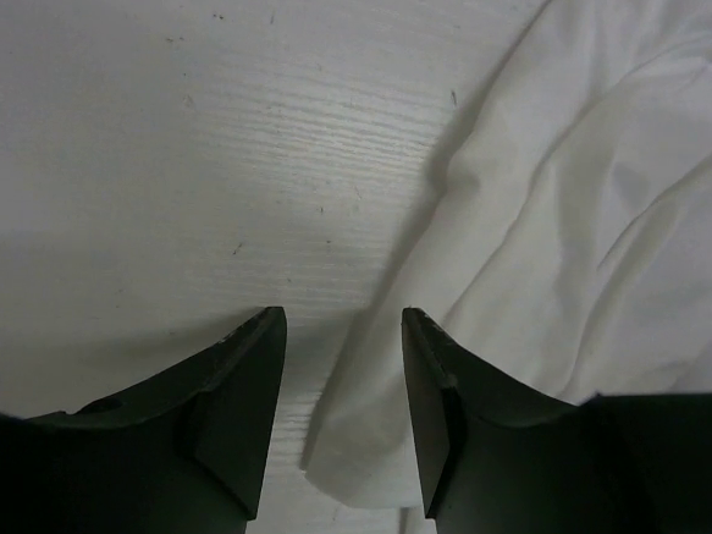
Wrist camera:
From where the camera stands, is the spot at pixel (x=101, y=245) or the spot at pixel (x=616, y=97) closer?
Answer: spot at pixel (x=101, y=245)
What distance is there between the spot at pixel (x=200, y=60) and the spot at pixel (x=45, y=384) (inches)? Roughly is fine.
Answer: 4
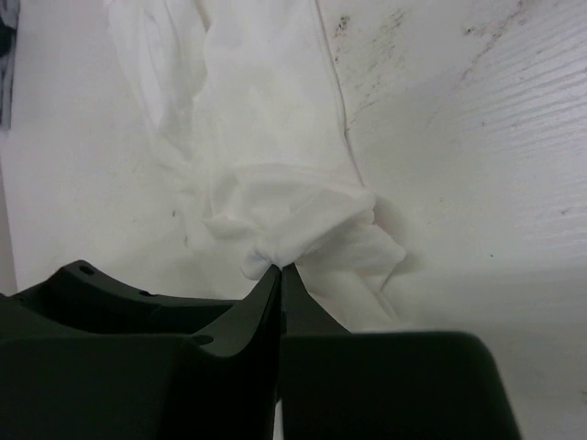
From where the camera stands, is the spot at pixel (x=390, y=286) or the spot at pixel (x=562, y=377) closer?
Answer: spot at pixel (x=562, y=377)
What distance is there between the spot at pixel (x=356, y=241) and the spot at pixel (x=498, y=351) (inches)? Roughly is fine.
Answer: 3
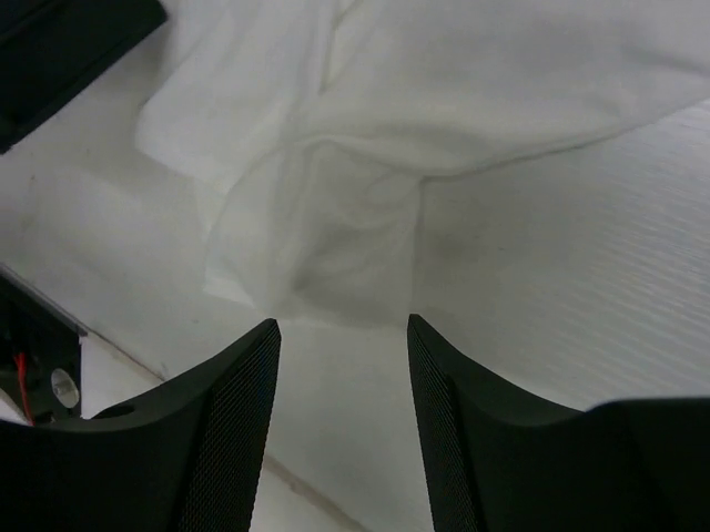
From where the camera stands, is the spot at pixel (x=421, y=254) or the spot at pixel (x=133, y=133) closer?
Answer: spot at pixel (x=421, y=254)
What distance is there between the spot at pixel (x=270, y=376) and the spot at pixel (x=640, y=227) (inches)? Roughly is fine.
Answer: 5
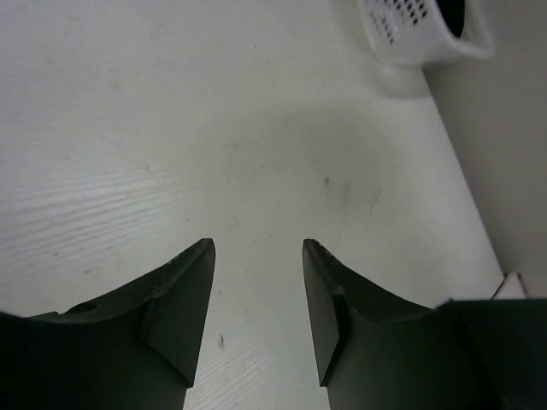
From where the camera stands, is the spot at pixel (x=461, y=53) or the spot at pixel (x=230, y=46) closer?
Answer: spot at pixel (x=230, y=46)
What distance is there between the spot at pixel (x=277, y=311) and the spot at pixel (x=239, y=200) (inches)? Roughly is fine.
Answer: 4
